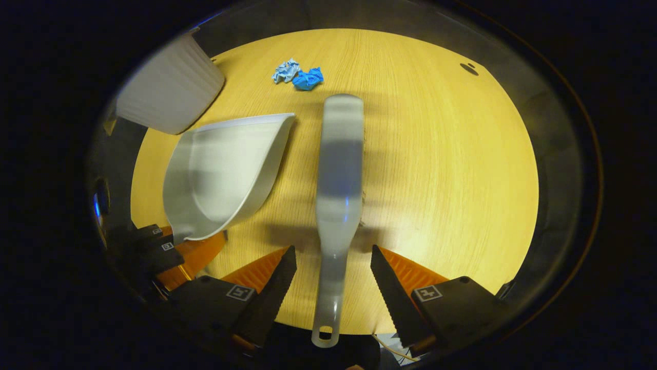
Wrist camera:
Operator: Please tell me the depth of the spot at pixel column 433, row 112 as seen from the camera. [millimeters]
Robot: 170 millimeters.
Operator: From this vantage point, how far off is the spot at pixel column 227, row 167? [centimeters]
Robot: Roughly 18.3 centimeters.
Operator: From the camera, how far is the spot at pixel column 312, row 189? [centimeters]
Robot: Approximately 17.5 centimeters.
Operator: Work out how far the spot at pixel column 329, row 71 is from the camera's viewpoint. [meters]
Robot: 0.192 meters from the camera.
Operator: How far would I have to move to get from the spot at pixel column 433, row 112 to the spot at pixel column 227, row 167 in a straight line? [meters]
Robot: My estimate is 0.291 meters.
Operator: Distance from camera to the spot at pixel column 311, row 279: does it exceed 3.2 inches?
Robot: yes
